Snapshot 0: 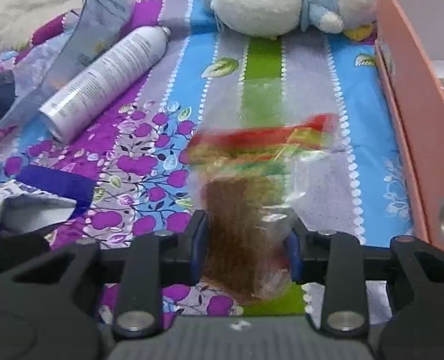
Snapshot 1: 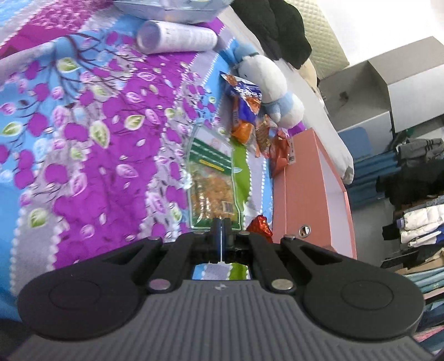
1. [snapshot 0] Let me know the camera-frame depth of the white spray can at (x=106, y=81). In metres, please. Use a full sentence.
The camera sees the white spray can at (x=106, y=81) at a depth of 0.430 m.
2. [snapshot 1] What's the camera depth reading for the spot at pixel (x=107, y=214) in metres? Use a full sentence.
Measured from the camera, the spot at pixel (x=107, y=214) is 0.173 m away.
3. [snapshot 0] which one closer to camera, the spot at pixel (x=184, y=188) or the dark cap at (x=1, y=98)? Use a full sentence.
When the spot at pixel (x=184, y=188) and the dark cap at (x=1, y=98) are compared by distance to the camera, the closer is the spot at pixel (x=184, y=188).
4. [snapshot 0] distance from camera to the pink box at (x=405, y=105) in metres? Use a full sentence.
The distance between the lens and the pink box at (x=405, y=105) is 0.257 m.
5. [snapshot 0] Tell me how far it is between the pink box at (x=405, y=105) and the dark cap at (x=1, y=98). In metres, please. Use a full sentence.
The direct distance between the pink box at (x=405, y=105) and the dark cap at (x=1, y=98) works out to 0.476 m.
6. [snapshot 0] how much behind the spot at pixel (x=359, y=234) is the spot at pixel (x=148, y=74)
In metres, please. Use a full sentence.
Behind the spot at pixel (x=359, y=234), at a greater camera distance, sits the spot at pixel (x=148, y=74), by 0.221 m.
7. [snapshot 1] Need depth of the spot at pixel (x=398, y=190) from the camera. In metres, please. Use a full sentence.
The distance between the lens and the spot at pixel (x=398, y=190) is 1.280 m.
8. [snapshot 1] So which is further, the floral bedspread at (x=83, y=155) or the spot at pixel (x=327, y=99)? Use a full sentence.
Of the two, the floral bedspread at (x=83, y=155) and the spot at pixel (x=327, y=99), the farther is the spot at pixel (x=327, y=99).
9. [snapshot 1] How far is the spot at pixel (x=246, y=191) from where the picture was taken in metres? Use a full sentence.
Measured from the camera, the spot at pixel (x=246, y=191) is 0.357 m away.
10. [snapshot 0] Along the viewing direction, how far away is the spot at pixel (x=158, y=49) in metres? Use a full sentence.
The depth of the spot at pixel (x=158, y=49) is 0.482 m.
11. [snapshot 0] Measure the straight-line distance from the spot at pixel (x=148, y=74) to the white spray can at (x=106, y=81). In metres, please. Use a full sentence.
The straight-line distance between the spot at pixel (x=148, y=74) and the white spray can at (x=106, y=81) is 0.072 m.
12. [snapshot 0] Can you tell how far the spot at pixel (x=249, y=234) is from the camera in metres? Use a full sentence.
Relative to the camera, the spot at pixel (x=249, y=234) sits at a depth of 0.129 m.
